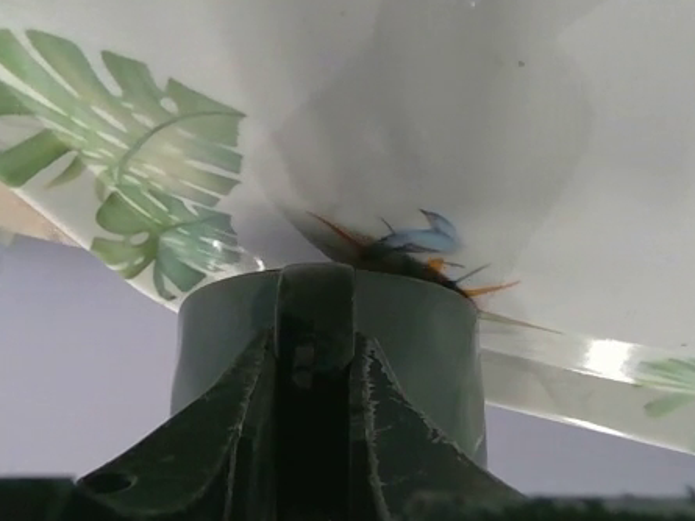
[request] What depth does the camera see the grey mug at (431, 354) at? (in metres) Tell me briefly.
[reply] The distance from the camera to the grey mug at (431, 354) is 0.157m.
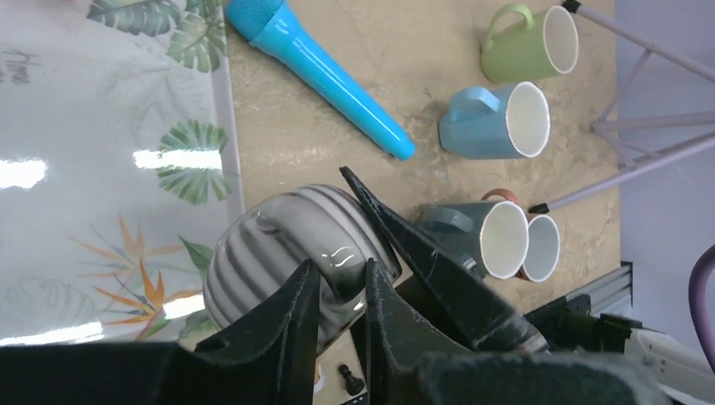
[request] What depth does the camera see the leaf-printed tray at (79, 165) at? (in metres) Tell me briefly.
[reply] The distance from the camera to the leaf-printed tray at (79, 165) is 0.278m.
